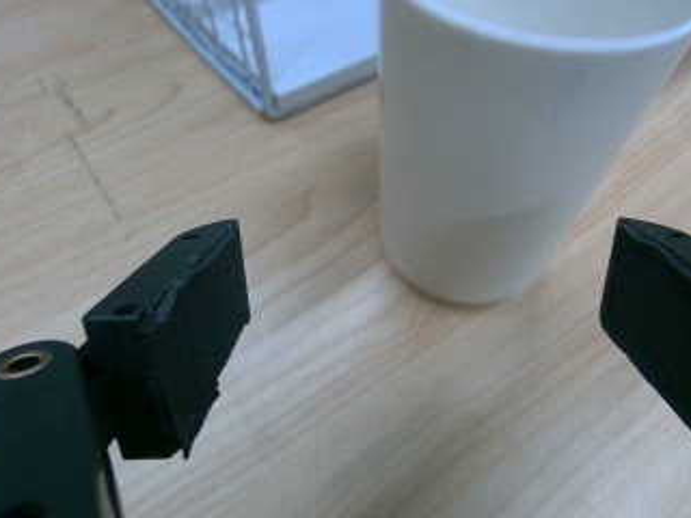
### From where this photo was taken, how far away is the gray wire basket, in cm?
23.5 centimeters

